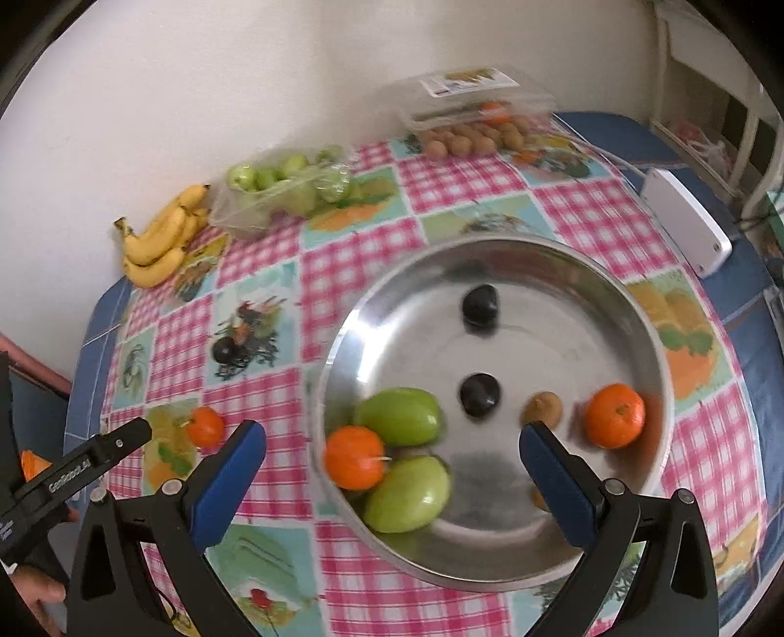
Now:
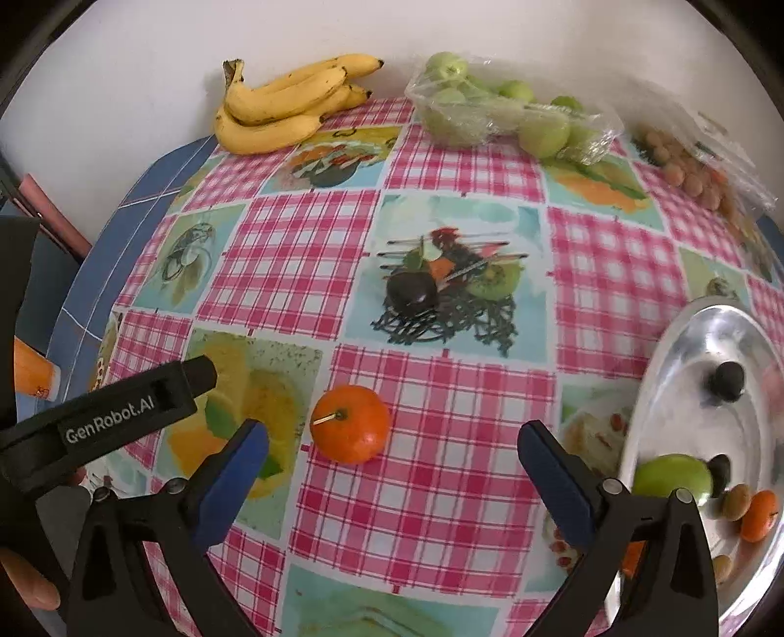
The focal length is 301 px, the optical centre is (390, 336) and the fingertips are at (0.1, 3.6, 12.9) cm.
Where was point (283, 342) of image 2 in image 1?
[182, 399]
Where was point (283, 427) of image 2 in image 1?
[189, 443]
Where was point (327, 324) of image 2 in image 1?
[198, 382]
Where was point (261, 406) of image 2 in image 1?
[180, 437]
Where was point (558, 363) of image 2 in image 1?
[301, 359]
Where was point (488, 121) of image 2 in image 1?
[255, 215]
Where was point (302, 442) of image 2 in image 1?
[197, 448]
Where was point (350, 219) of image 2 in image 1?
[202, 318]
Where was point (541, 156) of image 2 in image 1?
[305, 213]
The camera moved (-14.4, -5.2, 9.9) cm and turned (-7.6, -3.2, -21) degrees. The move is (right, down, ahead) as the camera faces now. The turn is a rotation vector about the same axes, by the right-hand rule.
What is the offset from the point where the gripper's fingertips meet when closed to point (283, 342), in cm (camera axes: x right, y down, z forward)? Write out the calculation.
In image 1: (182, 399)
Lens distortion: too large to triangulate
Estimated depth: about 17.2 cm
Right of the camera: about -6.4 cm
Down from the camera: about 0.3 cm
Offset = (right, down, depth) - fingertips = (-6.4, 0.3, 17.2) - (0.1, 3.6, 12.9) = (-6.5, -3.3, 4.3) cm
Is that point where the fingertips would close? no
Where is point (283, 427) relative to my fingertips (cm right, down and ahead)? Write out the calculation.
In image 1: (189, 443)
Lens distortion: noticeable, but triangulation still works here
With the camera's turn undone = (189, 443) rotated by (7.6, 3.2, 21) degrees = (200, 327)
Disparity in y = 327 - 427 = -100 px
Pixels from centre = 327 - 336 = -9 px
Depth = (focal length * move down - pixels from centre * move ahead) / disparity = (301 * (-5.2) - (-9) * 9.9) / (-100) = (-1565.2 - (-89.1)) / (-100) = -1476.1 / (-100) = 14.8 cm
Right of the camera: about -5.7 cm
Down from the camera: about 4.8 cm
Offset = (right, down, depth) - fingertips = (-5.7, 4.8, 14.8) - (0.1, 3.6, 12.9) = (-5.8, 1.2, 1.9) cm
Is that point where the fingertips would close? no
